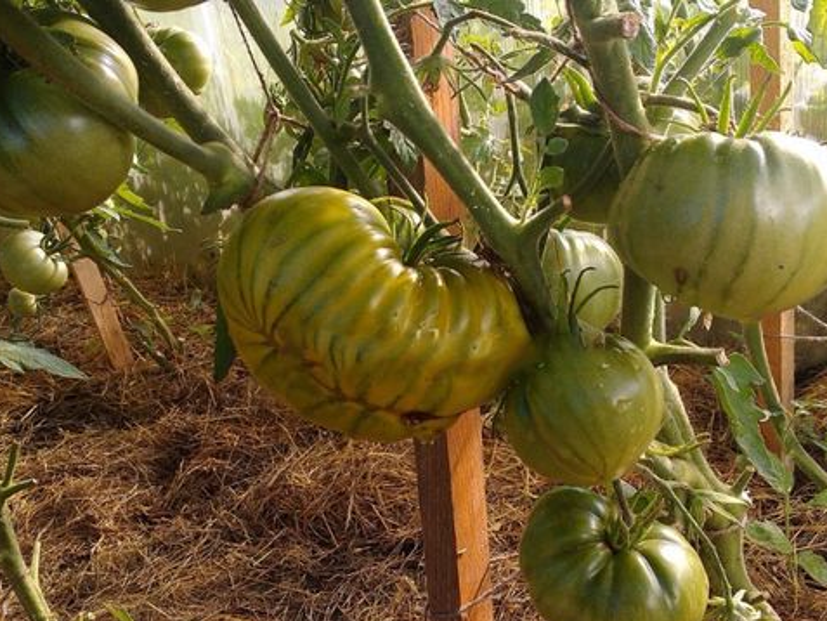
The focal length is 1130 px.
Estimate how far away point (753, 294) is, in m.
0.431
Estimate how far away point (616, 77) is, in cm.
44.5
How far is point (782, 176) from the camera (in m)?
0.417
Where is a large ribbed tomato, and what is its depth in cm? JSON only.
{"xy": [364, 320], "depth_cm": 42.3}
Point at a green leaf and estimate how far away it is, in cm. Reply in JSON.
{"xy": [749, 420], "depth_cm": 52.3}
